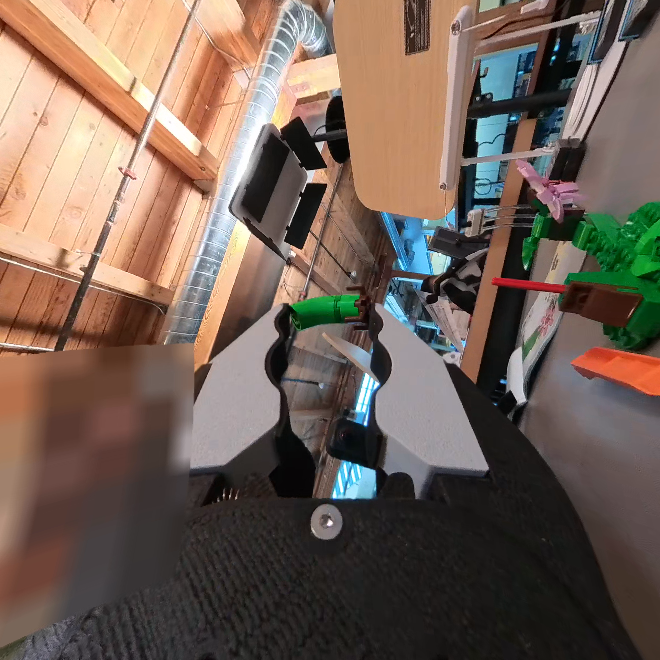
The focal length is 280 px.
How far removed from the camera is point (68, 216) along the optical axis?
197.2 cm

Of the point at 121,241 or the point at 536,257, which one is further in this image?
the point at 121,241

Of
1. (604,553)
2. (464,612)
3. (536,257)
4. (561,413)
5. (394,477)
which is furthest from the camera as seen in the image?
(536,257)

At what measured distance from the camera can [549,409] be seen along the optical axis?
0.24m

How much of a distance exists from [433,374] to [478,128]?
17.196 feet

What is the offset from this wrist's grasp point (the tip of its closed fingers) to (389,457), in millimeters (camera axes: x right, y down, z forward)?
(15, 46, -83)

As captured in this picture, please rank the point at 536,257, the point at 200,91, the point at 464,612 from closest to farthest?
the point at 464,612
the point at 536,257
the point at 200,91

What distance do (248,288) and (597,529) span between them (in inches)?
112.97

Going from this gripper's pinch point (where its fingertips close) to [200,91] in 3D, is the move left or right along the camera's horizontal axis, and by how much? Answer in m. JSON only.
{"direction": "left", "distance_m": 1.223}

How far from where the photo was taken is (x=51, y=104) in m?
1.80

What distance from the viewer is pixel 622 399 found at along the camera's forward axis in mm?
140

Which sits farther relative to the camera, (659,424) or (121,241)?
(121,241)

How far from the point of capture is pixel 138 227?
2.38 m

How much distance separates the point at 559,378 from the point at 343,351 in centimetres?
46.5

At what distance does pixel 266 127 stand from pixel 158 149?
7.697 feet

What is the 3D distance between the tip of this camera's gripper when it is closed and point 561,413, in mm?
205

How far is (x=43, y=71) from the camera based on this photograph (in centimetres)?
174.7

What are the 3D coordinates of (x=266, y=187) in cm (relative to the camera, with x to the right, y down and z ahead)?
(-17.7, -39.7, 77.0)

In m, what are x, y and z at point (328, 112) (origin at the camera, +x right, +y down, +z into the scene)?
(-0.011, -1.489, 1.893)

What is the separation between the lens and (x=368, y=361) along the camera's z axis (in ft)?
2.37

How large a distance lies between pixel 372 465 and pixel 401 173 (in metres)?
0.58

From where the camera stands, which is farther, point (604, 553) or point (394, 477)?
point (604, 553)

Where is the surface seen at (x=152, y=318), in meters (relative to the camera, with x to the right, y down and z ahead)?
(-1.669, -0.105, 2.608)

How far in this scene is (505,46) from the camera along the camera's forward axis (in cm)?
200.0

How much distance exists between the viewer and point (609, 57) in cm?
29.6

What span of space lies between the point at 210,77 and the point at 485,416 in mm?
3771

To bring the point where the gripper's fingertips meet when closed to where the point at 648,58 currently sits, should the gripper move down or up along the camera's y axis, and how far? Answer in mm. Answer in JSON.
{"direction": "up", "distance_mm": 186}
